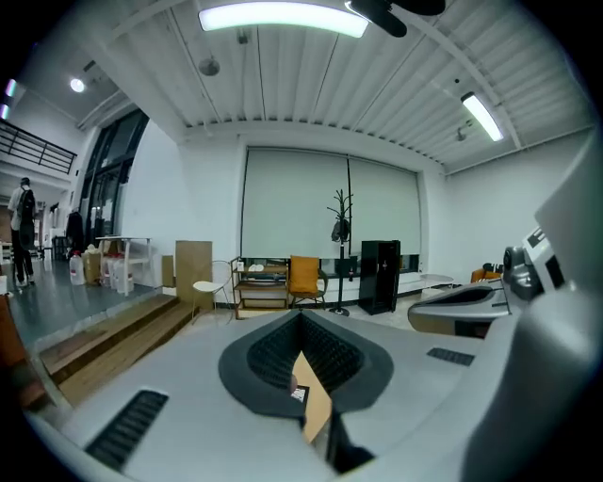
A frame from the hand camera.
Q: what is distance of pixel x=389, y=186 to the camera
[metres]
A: approx. 2.506 m
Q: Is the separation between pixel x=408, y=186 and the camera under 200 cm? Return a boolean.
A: false
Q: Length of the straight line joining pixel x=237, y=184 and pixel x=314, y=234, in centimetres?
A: approx. 139.5 cm
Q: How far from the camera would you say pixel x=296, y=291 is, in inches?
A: approx. 68.5 in
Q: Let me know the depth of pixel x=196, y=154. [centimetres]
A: approx. 181.4 cm
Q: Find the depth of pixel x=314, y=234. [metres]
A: approx. 2.249 m
